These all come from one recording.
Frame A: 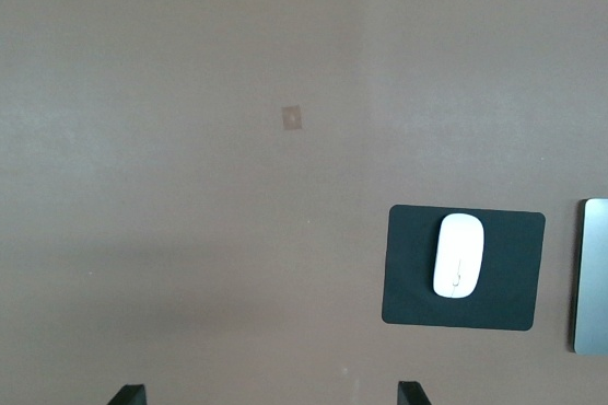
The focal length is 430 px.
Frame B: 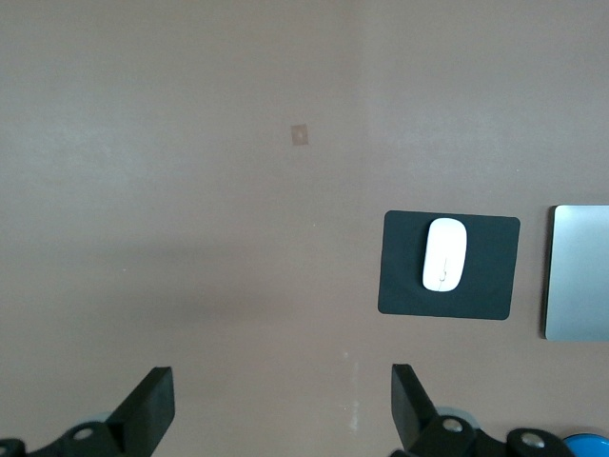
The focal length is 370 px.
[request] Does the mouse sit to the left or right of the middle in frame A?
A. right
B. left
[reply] A
